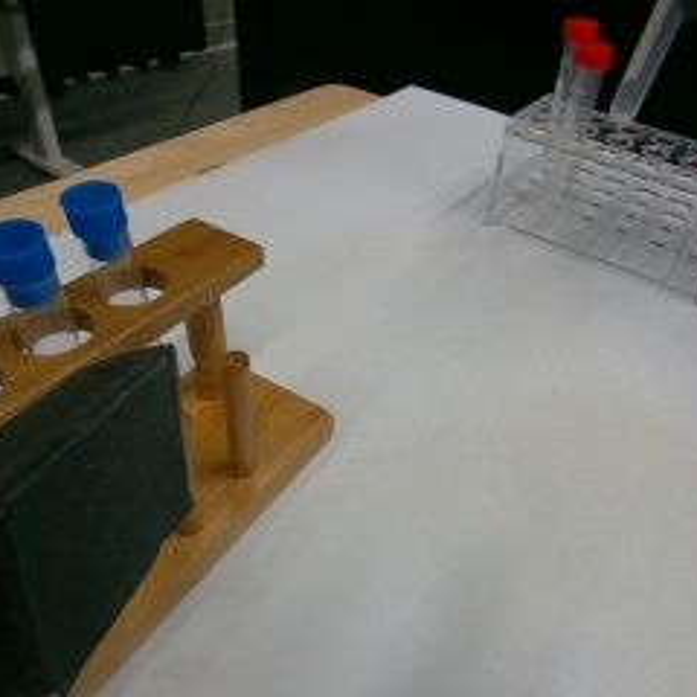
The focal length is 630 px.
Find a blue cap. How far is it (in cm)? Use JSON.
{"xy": [91, 204], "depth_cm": 17.8}
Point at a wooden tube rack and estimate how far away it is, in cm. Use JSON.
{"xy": [196, 259], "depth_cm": 22.1}
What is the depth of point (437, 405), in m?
0.30
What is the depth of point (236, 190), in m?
0.44
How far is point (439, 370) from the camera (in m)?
0.32
